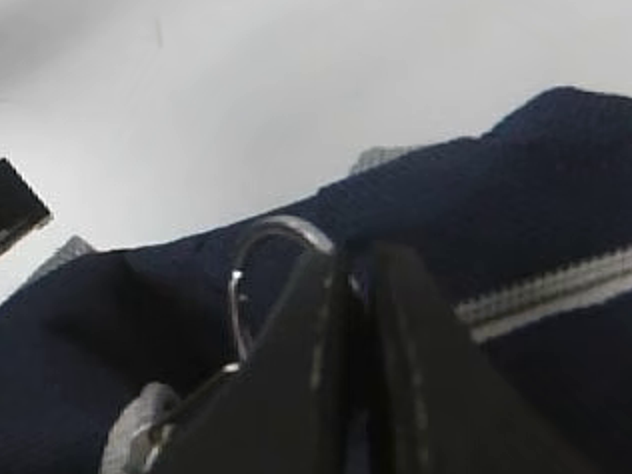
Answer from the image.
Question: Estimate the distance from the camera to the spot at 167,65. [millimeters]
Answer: roughly 487mm

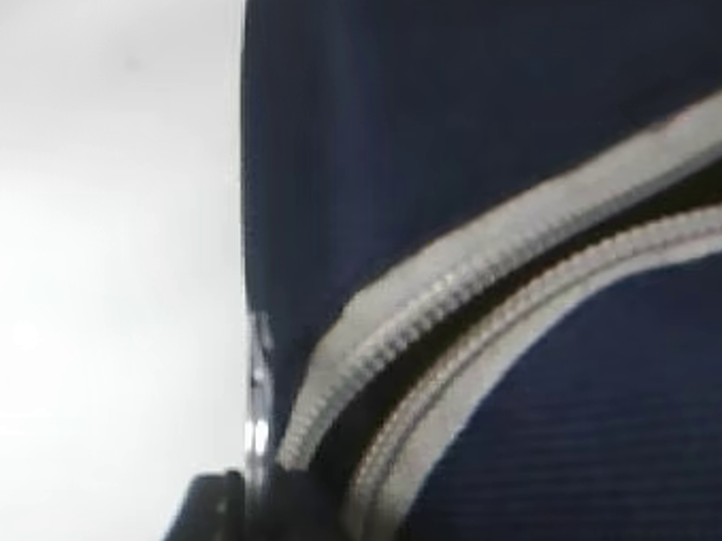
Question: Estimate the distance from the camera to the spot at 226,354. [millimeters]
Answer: roughly 364mm

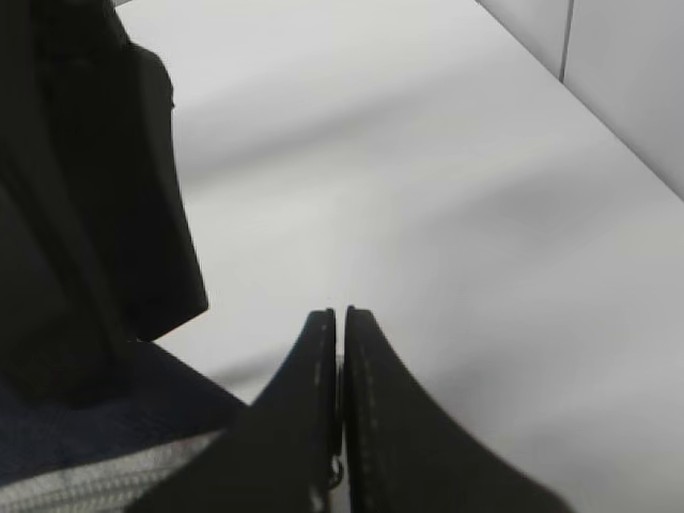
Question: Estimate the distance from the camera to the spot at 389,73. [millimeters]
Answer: roughly 454mm

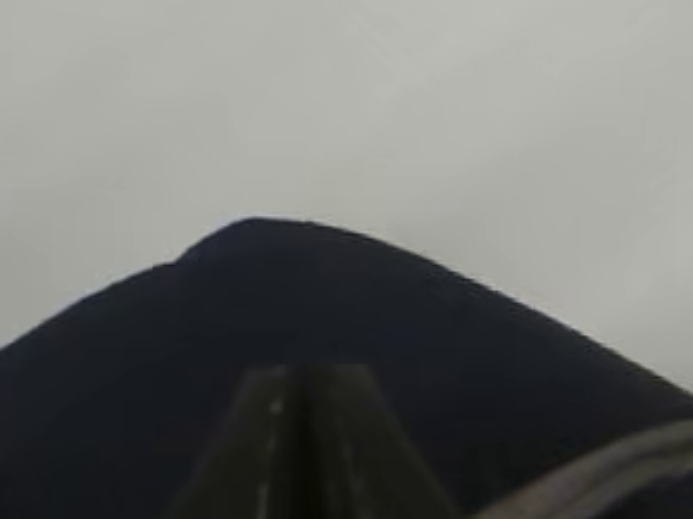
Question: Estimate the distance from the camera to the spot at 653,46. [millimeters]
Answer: roughly 419mm

